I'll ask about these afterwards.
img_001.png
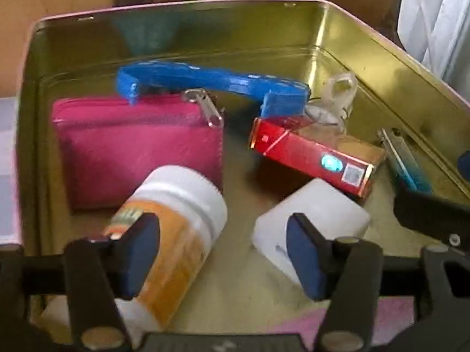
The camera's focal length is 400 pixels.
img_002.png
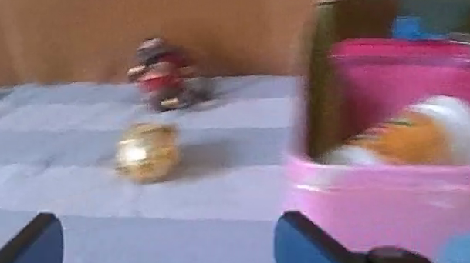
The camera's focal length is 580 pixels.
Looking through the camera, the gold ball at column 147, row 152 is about 34.9cm away.
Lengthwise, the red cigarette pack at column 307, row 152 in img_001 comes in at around 8.6cm.
